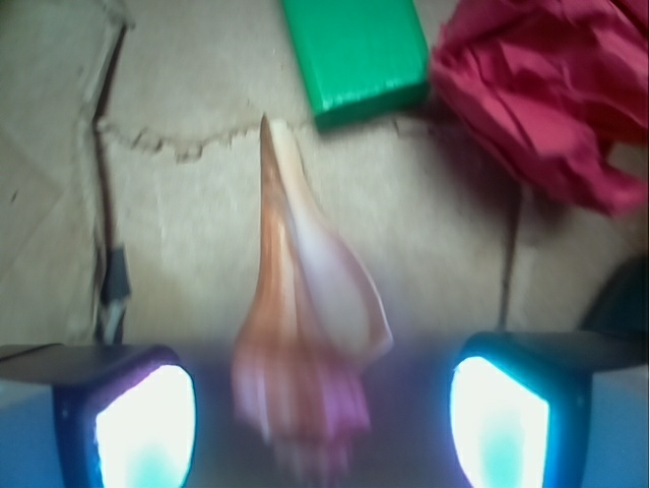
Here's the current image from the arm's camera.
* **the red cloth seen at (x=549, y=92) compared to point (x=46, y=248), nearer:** the red cloth seen at (x=549, y=92)
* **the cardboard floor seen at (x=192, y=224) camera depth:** 3.4 in
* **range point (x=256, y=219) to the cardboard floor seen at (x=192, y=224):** 0.7 in
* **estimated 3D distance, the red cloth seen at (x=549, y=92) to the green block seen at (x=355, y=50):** 1.6 in
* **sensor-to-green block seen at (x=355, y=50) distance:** 2.9 in
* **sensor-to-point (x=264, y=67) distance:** 3.4 in
